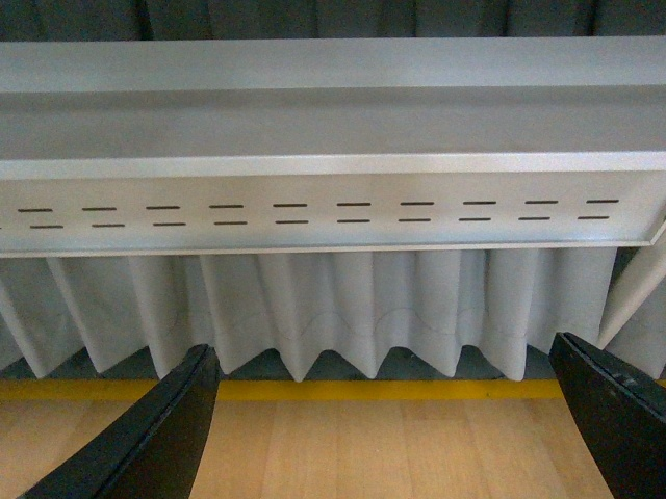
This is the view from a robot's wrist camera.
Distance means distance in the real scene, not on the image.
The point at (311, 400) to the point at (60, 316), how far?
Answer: I'd say 50.8 cm.
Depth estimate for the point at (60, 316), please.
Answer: 78.8 cm or so.
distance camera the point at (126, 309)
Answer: Its depth is about 77.8 cm.
